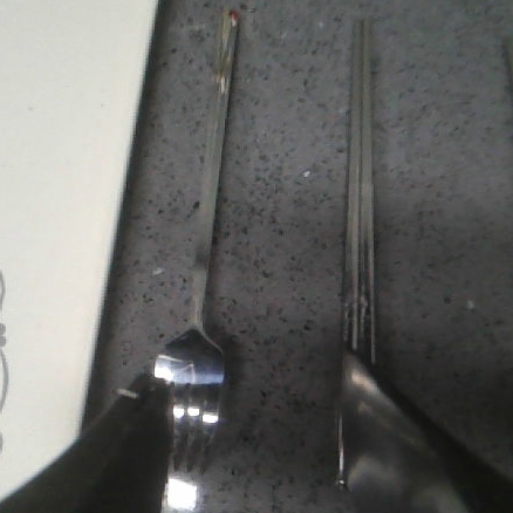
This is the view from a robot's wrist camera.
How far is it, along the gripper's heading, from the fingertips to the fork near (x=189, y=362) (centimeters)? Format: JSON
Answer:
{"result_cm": 8.0}
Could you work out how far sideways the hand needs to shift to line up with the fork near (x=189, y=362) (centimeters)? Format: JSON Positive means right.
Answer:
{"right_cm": -2.4}
